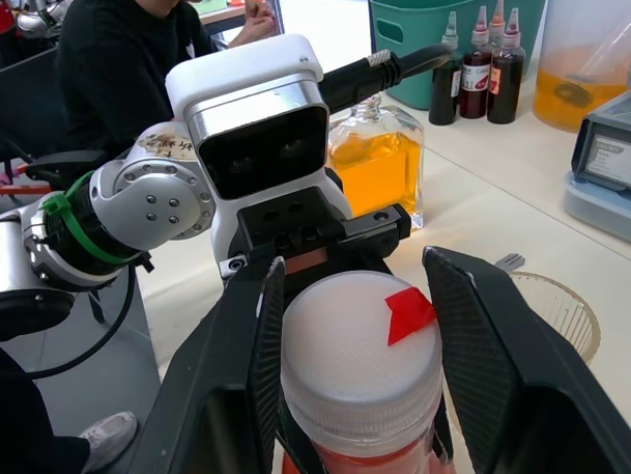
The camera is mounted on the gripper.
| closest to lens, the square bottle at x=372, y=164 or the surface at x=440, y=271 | the surface at x=440, y=271 |
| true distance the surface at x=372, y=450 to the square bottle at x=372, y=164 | 29 centimeters |
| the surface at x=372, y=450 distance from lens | 9 centimeters |
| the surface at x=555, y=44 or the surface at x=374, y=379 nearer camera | the surface at x=374, y=379 |
